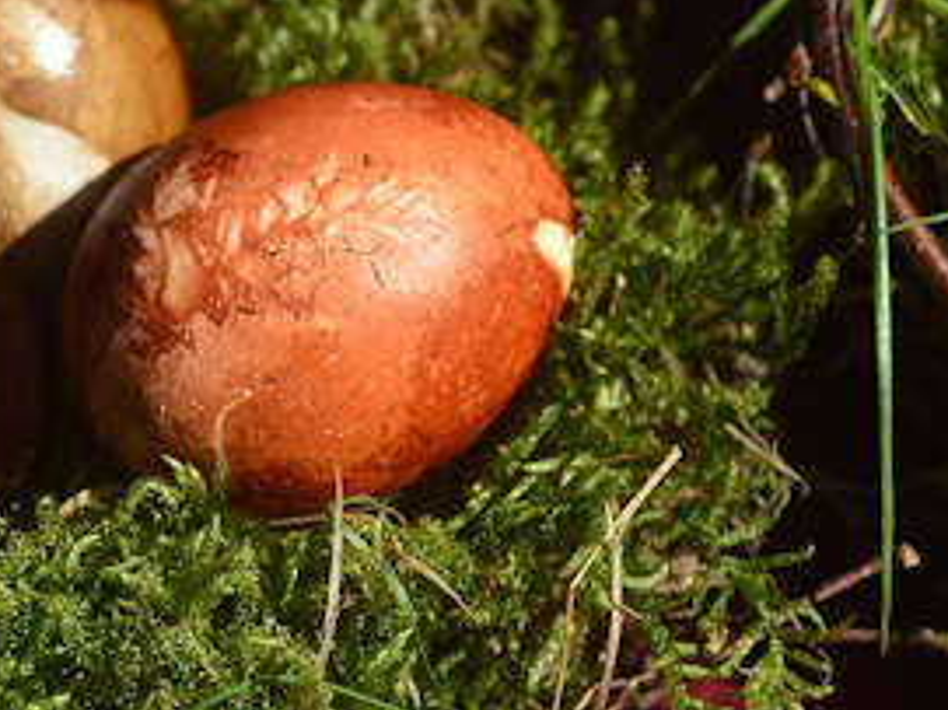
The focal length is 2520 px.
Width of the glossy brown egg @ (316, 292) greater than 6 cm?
no
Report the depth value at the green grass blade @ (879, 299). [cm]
Its depth is about 26.6 cm.
